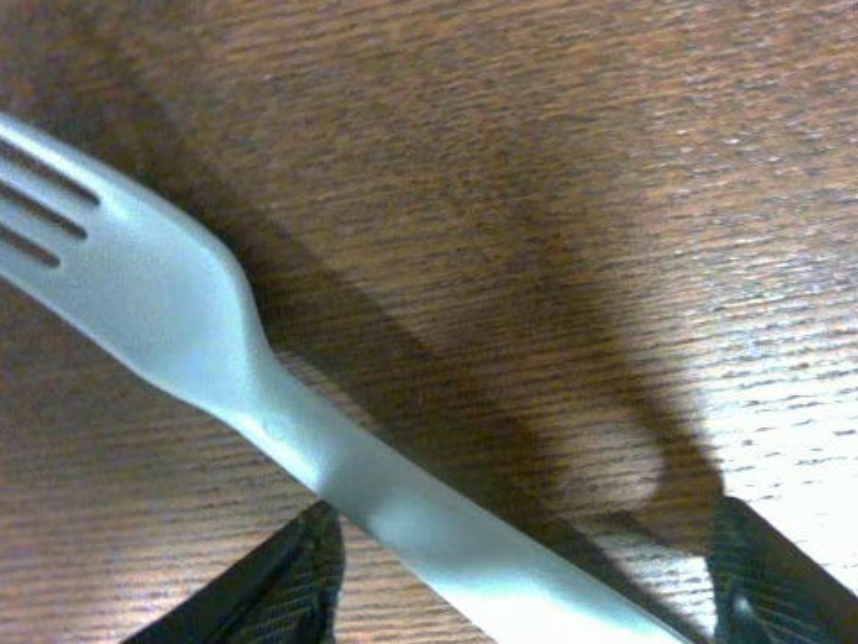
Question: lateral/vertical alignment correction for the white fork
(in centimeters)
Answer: 5.7 centimeters left; 3.9 centimeters up

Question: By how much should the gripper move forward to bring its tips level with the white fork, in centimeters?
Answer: 1.2 centimeters

